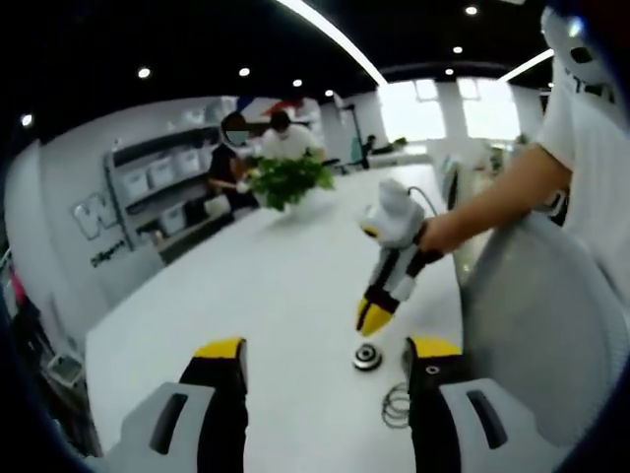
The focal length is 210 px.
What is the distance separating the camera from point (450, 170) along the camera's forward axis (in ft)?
2.766

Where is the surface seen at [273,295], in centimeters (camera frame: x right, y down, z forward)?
(-11.5, 12.6, 48.1)

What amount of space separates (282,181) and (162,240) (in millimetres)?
1738

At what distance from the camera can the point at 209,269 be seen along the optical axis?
715mm

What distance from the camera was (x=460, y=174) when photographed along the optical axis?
0.810m

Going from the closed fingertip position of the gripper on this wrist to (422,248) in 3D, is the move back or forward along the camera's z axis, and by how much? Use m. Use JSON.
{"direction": "forward", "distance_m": 0.132}

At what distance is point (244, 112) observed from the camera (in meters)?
3.005

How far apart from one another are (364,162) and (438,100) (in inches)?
144.79

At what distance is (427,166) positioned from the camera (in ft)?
5.083

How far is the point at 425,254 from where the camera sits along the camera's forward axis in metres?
0.250

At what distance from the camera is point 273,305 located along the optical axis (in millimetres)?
444

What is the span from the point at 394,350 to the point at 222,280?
0.542m

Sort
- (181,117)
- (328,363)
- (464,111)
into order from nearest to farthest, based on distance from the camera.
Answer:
(328,363)
(181,117)
(464,111)

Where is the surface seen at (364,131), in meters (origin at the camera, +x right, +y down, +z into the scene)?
(1.110, -2.841, 4.753)

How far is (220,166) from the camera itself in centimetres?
151.3

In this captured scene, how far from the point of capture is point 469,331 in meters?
0.277

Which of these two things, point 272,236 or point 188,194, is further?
point 188,194

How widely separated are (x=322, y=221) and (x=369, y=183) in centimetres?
62.2

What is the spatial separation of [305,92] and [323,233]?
5061 mm

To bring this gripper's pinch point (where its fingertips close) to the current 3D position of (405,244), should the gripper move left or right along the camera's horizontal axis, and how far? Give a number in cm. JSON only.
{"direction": "right", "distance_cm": 10.1}

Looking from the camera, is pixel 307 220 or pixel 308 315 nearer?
pixel 308 315

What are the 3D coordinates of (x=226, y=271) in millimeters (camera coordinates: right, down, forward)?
(-322, 98, 658)

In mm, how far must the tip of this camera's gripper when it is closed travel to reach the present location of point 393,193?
183

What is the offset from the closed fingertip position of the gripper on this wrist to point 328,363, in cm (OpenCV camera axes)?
(0.7, 12.6, 16.8)

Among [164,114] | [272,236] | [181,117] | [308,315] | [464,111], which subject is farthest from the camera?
[464,111]

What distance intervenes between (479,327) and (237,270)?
26.33 inches
